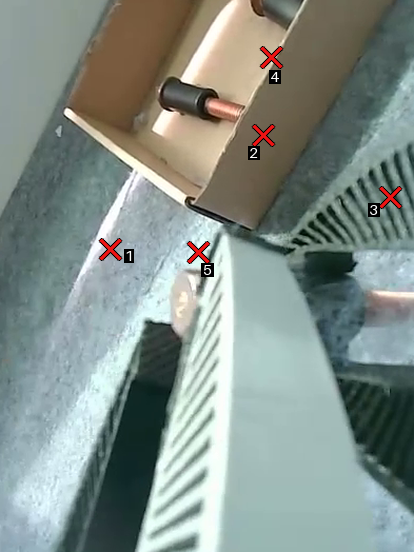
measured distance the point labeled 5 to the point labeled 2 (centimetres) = 8
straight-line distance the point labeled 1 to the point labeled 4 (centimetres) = 16
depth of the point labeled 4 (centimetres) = 27
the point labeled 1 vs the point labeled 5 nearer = point labeled 5
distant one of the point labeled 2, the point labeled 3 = point labeled 2
